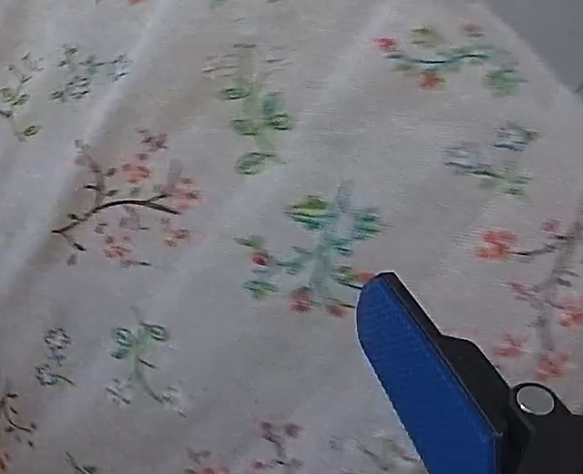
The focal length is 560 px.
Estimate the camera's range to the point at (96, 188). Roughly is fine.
Around 8 in
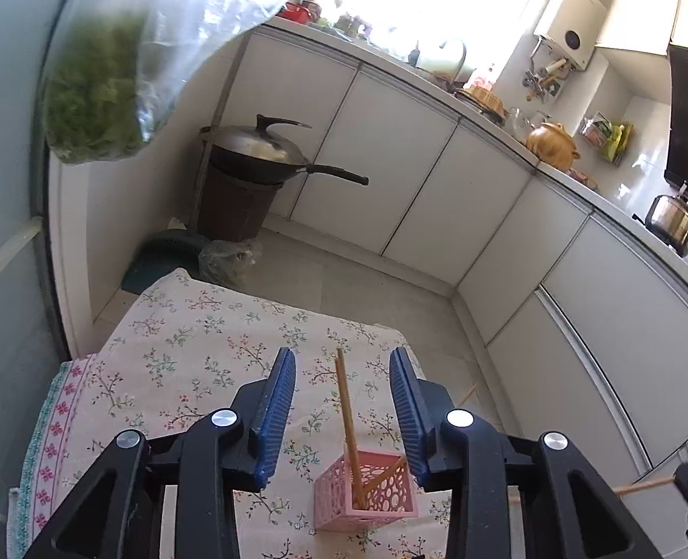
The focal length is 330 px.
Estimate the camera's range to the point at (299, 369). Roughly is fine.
Around 18 in
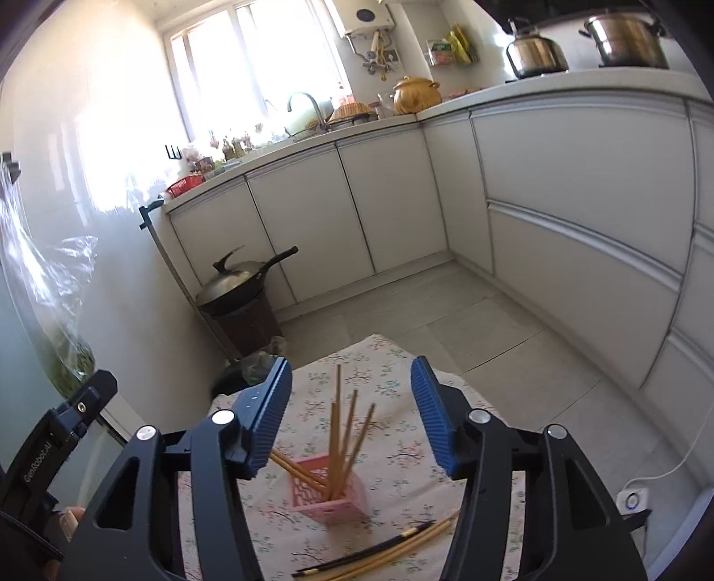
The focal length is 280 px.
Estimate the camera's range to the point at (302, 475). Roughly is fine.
Around 11 in
